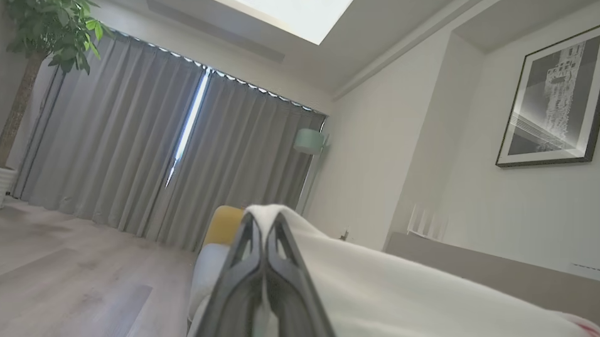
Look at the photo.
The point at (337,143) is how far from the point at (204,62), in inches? Around 67.9 inches, point to point.
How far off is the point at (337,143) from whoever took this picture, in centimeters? Depth: 320.5 centimeters.
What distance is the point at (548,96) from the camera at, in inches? Around 61.4 inches.
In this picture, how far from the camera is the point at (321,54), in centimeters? 311.1 centimeters, roughly.
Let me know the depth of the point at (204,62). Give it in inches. Looks like 135.0 inches.
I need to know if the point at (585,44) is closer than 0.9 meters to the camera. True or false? False.
